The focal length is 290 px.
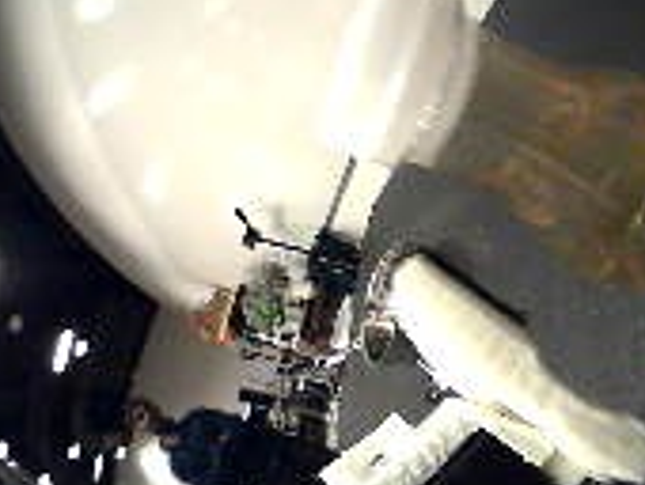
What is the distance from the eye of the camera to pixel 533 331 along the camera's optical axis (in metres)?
0.228

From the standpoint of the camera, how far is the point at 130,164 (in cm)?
141.8

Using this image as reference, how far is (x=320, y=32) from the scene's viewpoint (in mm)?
584

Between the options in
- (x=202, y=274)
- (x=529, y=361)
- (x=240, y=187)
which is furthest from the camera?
(x=202, y=274)

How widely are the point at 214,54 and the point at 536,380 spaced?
987 millimetres

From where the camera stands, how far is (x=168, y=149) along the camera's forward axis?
47.06 inches

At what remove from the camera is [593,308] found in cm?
16.4

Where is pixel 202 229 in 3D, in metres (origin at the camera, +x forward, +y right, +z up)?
(1.801, -0.746, 0.055)

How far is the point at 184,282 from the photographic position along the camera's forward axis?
3214 millimetres

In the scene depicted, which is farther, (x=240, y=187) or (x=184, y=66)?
(x=240, y=187)

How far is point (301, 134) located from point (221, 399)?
20.134 feet

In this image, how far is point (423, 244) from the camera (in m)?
0.547

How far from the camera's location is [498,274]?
0.298 meters

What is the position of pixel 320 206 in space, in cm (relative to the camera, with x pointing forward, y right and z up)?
(126.0, -1.1, 15.2)

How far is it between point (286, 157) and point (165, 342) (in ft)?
21.061

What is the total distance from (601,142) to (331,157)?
97.8 cm

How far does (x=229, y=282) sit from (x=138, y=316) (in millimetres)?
4560

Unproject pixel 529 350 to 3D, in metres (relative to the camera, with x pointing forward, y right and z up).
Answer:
(0.223, 0.178, -0.112)

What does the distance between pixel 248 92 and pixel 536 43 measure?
2.637 ft

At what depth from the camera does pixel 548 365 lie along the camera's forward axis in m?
0.199

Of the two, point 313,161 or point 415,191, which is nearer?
point 415,191

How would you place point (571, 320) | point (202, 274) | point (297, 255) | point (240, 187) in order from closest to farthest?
point (571, 320) → point (240, 187) → point (297, 255) → point (202, 274)
